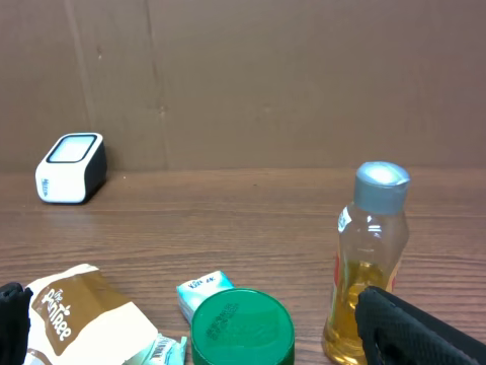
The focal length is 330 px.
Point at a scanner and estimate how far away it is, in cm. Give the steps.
Pixel: (70, 167)
Edges: (36, 168), (106, 168)
Size in pixels = 106 − 36 = 70 px
Physical size ≈ 11.6 cm
Depth = focal length × physical size / size in pixels = 330 × 11.6 / 70 = 54.7 cm
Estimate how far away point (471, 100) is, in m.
0.521
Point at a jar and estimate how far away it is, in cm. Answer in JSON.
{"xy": [241, 326], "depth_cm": 20.8}
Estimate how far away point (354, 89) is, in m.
0.541
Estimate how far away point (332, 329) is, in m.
0.262
